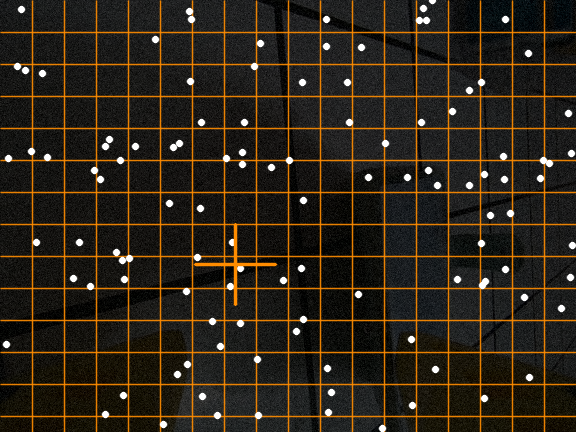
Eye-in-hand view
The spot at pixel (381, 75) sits 18.3 cm from the camera.
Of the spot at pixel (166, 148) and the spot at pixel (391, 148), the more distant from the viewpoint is the spot at pixel (391, 148).
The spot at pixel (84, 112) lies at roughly 9.6 cm from the camera.
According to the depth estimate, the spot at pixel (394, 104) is 19.1 cm from the camera.
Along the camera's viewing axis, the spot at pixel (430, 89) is 21.6 cm out.
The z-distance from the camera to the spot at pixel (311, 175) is 15.1 cm.
